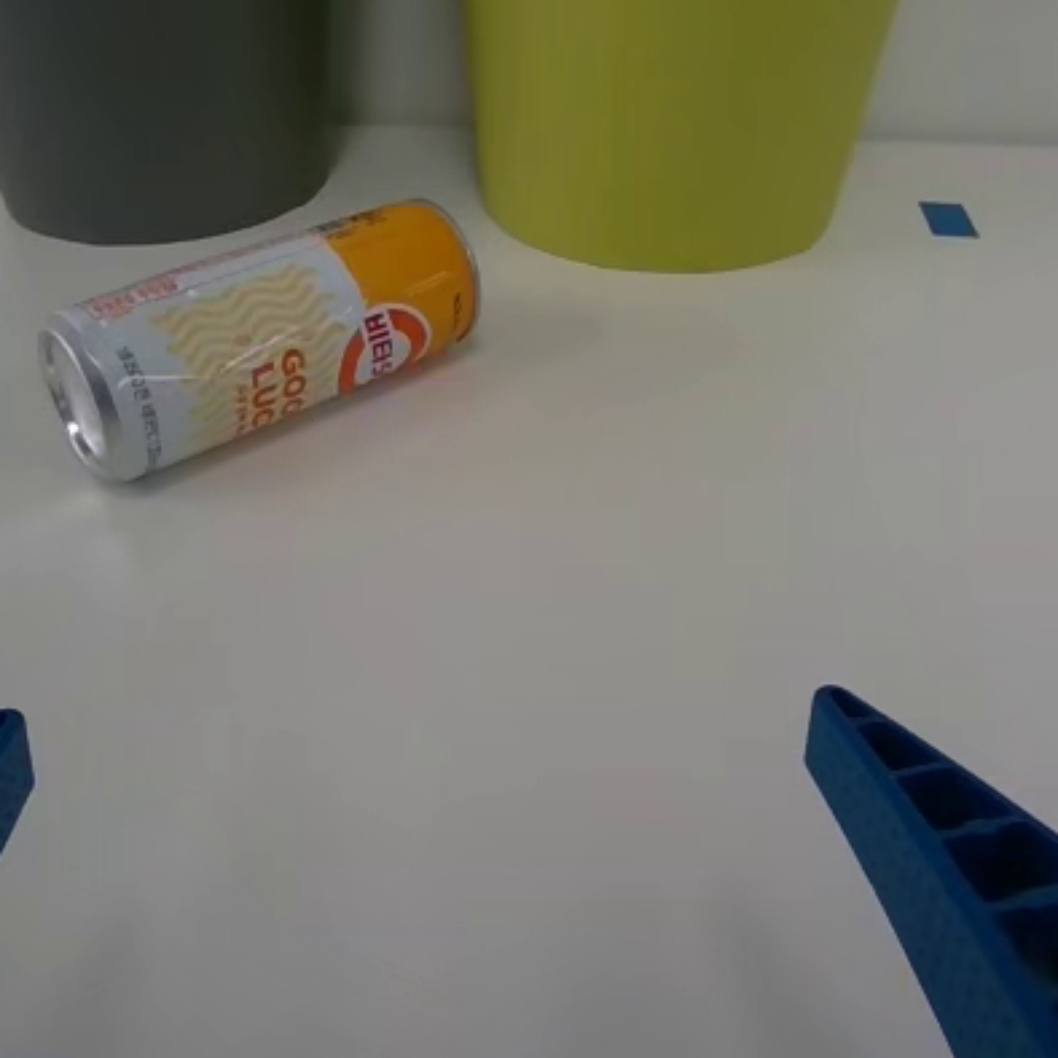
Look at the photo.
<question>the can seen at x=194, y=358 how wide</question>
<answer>5.1 cm</answer>
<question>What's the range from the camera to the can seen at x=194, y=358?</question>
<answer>29.6 cm</answer>
